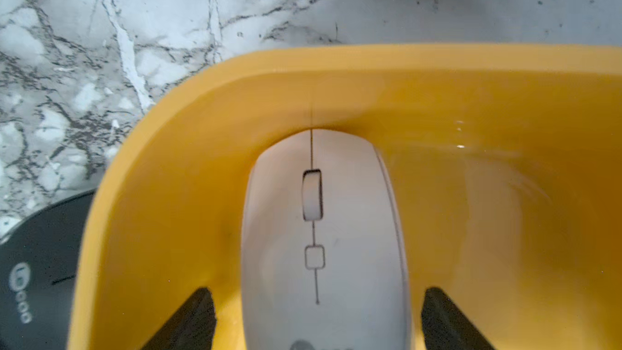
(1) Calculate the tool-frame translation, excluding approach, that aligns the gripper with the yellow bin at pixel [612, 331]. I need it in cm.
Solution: 9.9 right; 1.5 down
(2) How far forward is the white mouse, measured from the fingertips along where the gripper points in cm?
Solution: 0.6
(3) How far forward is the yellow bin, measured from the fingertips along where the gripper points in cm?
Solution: 0.5
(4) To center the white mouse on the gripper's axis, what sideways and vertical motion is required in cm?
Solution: 0.0 right; 0.8 up
